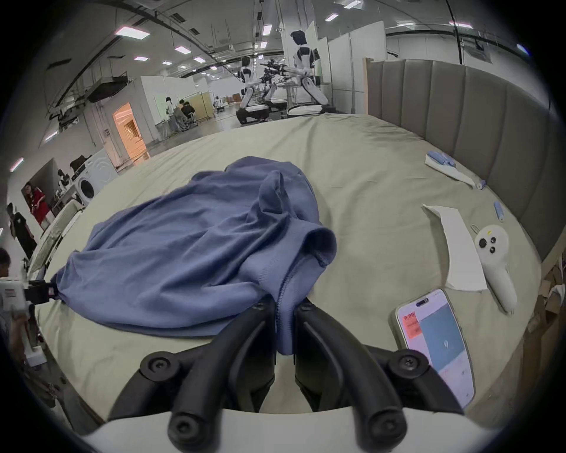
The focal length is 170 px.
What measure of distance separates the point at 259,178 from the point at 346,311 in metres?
0.219

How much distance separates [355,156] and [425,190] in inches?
6.98

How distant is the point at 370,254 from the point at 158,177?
63.0 cm

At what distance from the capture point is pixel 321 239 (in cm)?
14.6

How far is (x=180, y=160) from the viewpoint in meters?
0.539

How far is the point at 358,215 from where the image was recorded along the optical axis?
8.42 inches

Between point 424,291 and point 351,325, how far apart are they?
0.288 ft

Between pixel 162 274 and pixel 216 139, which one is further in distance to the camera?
pixel 216 139

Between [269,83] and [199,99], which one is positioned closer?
[269,83]

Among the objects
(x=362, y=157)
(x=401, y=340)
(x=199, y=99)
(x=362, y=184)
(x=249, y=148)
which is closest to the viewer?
(x=401, y=340)

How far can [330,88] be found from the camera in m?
3.010

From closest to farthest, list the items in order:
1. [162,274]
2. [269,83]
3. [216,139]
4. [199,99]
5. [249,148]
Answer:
[162,274], [249,148], [216,139], [269,83], [199,99]

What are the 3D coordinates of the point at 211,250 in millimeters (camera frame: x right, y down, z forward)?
(-76, 25, 167)

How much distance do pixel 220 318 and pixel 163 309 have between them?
0.208 feet

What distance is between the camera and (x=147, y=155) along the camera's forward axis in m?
3.963

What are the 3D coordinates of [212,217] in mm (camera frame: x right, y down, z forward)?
(-94, -12, 211)

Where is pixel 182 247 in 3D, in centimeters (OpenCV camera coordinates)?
(-12.1, 2.5, 17.8)

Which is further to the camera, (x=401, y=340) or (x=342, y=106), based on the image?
(x=342, y=106)

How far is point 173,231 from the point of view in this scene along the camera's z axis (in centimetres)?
20.7

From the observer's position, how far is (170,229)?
0.212 m

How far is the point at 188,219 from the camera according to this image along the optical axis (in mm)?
221

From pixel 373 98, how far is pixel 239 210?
3.267 ft

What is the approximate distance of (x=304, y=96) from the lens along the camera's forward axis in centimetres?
391.5
